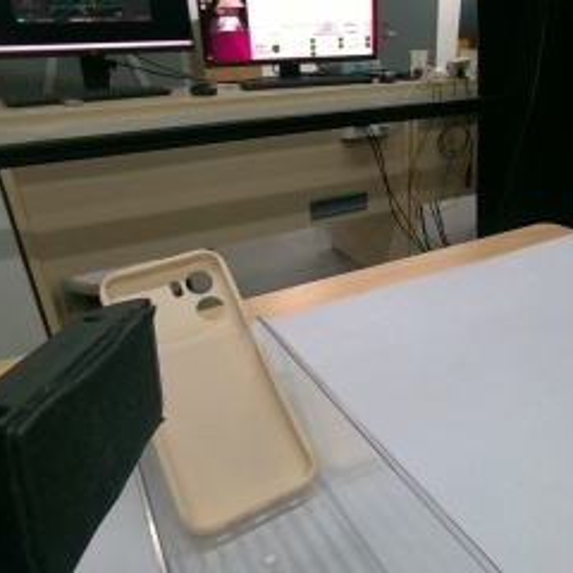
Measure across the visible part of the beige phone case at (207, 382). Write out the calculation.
Actual size ≈ 16.9 cm
Edges: (162, 262), (256, 512)
Apparent size = √((256 - 162)² + (512 - 262)²) = 267 px
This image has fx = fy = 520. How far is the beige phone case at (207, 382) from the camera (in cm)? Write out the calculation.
Distance = focal length · actual size / apparent size = 520 · 16.9 / 267 = 32.9 cm
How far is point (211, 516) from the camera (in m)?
0.278
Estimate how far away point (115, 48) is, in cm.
157.2
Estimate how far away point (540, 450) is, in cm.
32.5
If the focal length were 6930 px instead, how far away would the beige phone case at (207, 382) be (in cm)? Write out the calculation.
Distance = focal length · actual size / apparent size = 6930 · 16.9 / 267 = 438.6 cm
